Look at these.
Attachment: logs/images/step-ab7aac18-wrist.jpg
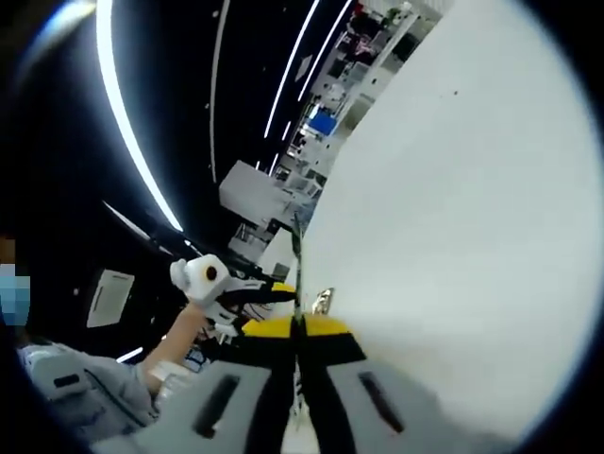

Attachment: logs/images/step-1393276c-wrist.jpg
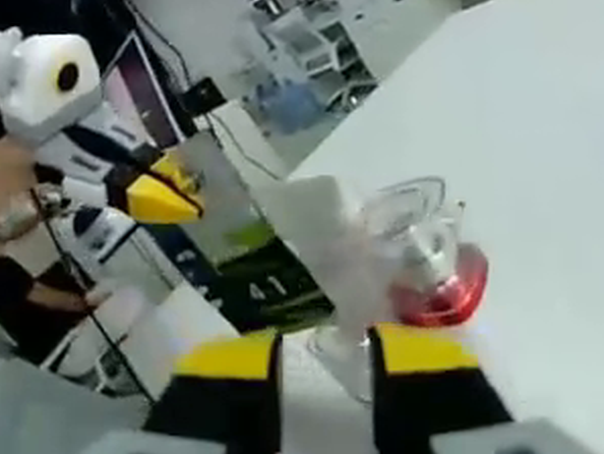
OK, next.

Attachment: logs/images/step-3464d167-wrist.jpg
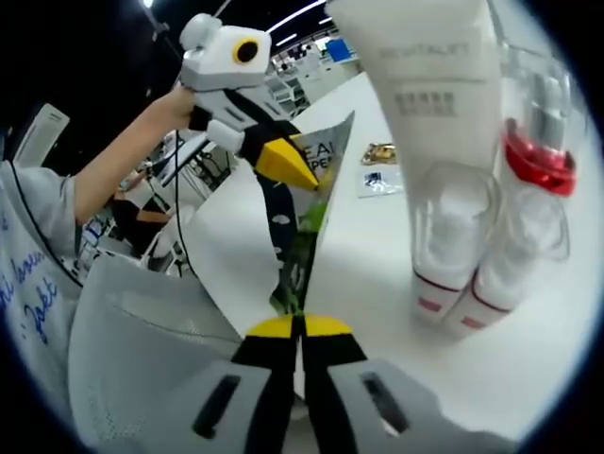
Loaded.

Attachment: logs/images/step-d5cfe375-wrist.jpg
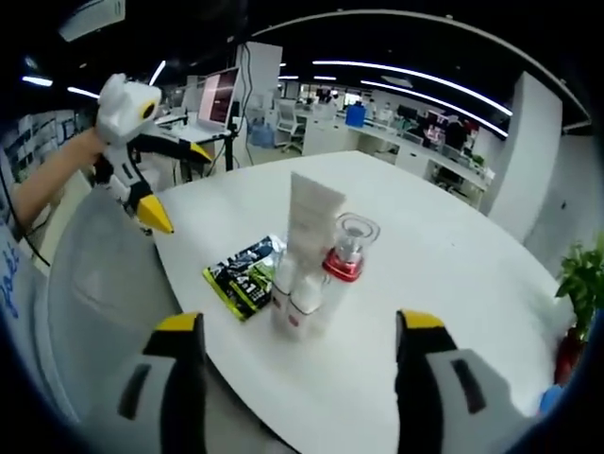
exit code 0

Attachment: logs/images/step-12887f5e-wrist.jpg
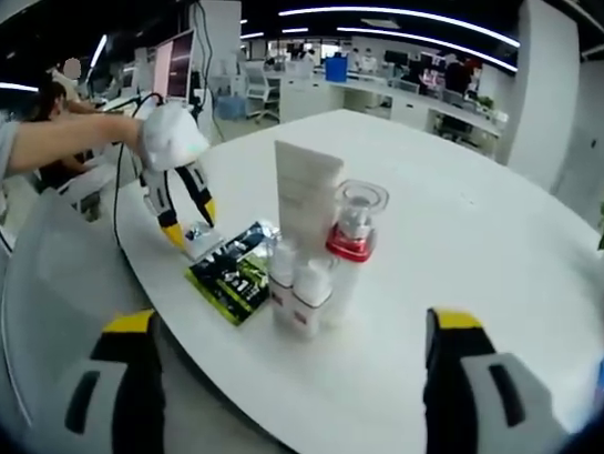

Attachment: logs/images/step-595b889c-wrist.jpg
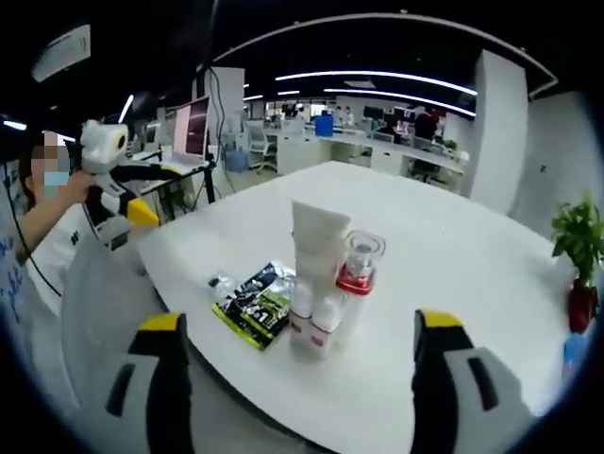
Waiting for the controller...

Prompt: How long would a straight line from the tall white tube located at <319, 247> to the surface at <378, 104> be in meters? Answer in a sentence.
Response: Going straight from the tall white tube located at <319, 247> to the surface at <378, 104> covers 5.6 m.

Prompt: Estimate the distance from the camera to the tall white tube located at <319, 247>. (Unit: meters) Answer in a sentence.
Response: The distance between the lens and the tall white tube located at <319, 247> is 0.2 m.

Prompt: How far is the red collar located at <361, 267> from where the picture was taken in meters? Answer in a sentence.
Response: The camera depth at the red collar located at <361, 267> is 0.2 m.

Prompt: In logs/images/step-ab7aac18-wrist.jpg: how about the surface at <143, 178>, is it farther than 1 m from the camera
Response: yes

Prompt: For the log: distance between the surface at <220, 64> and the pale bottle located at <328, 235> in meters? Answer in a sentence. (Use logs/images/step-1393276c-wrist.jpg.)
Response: The vector from the surface at <220, 64> to the pale bottle located at <328, 235> has a length of 4.5 m.

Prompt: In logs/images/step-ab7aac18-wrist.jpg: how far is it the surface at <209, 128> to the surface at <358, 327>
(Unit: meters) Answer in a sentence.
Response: Measured in 3D, the distance from the surface at <209, 128> to the surface at <358, 327> is 3.8 m.

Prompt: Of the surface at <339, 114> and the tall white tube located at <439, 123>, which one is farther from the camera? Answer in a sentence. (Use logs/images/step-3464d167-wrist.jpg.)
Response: Out of the tall white tube located at <439, 123> and the surface at <339, 114>, the one further from the camera is the surface at <339, 114>.

